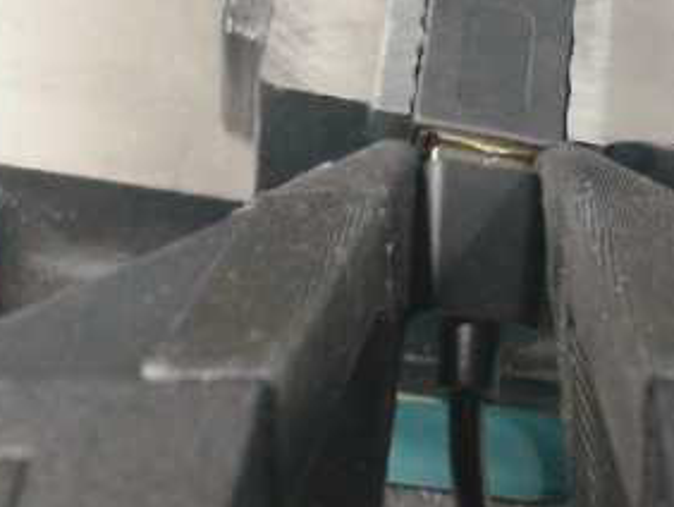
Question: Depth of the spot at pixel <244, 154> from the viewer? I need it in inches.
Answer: The camera is 8.0 in from the spot at pixel <244, 154>.

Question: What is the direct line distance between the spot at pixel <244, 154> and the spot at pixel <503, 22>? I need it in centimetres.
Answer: Somewhere around 4.0 cm.

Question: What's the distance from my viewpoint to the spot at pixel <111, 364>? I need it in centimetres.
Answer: Estimated at 9.3 cm.

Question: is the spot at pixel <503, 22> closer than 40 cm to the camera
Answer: Yes.

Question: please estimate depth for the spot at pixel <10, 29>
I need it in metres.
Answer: Close to 0.208 m.

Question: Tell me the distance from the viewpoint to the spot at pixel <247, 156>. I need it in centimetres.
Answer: I'd say 20.2 cm.

